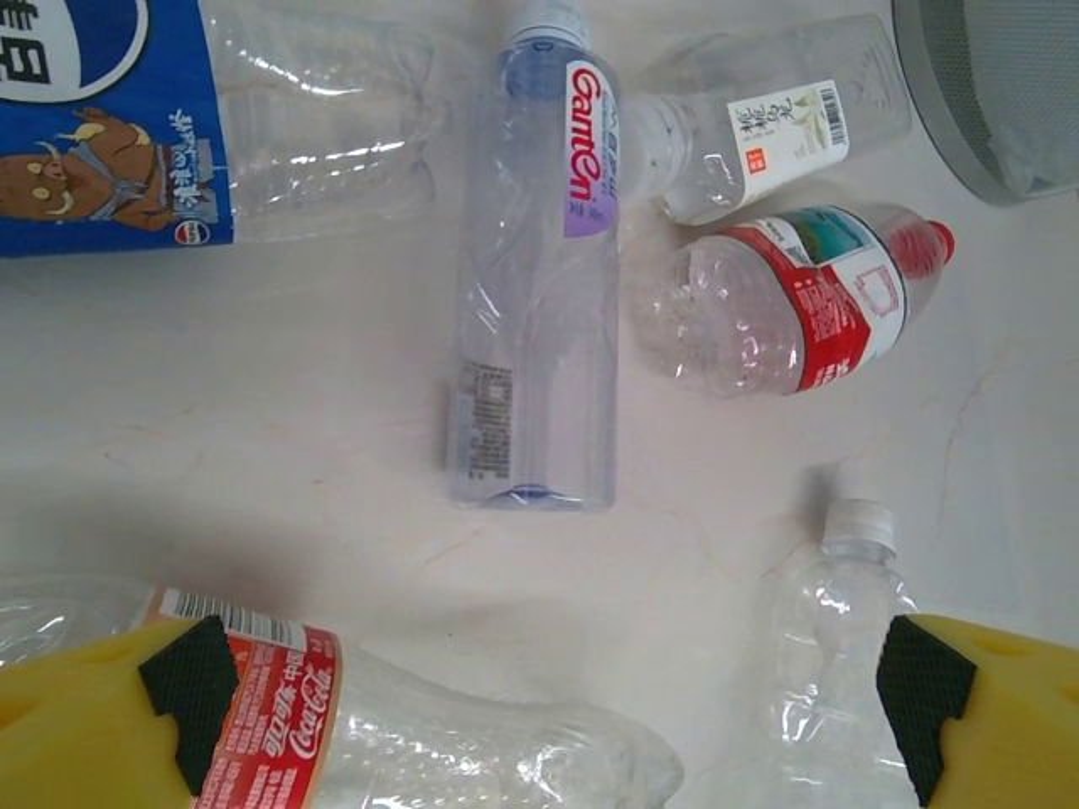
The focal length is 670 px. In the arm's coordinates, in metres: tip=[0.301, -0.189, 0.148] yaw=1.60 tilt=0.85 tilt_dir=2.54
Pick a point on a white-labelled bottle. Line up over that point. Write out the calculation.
White-labelled bottle: at (735, 117)
Where the gripper would land: (312, 592)
Gap right in the picture ≈ 0.142 m
Gap up in the picture ≈ 0.182 m
Picture right, in the arm's axes = (cos(yaw), sin(yaw)) = (cos(1.60), sin(1.60)) = (-0.029, 1.000)
Picture up, in the arm's axes = (-sin(yaw), cos(yaw)) = (-1.000, -0.029)
Move = gap right · picture right + gap up · picture up = 0.142 · (-0.029, 1.000) + 0.182 · (-1.000, -0.029) = (-0.186, 0.137) m
Goal = tip + move = (0.301, -0.189) + (-0.186, 0.137) = (0.115, -0.052) m
Distance to move = √((-0.186)² + 0.137²) = 0.231 m
Lined up already (within 0.02 m)? 0.231 ≥ 0.02, so no
